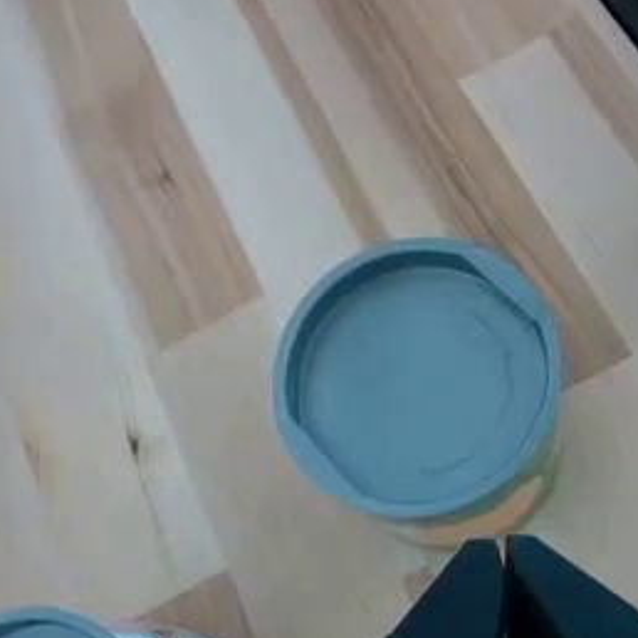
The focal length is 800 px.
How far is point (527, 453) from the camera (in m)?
0.165
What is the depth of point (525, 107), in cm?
25.4
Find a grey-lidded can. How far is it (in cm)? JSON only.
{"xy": [419, 367], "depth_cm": 18.3}
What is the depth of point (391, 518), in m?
0.167
